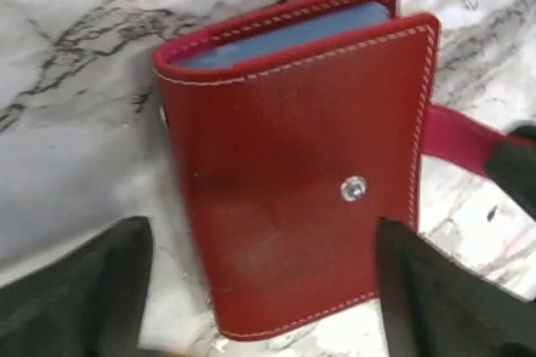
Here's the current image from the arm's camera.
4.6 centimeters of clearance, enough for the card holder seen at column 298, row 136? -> No
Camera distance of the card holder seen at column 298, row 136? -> 14.9 centimeters.
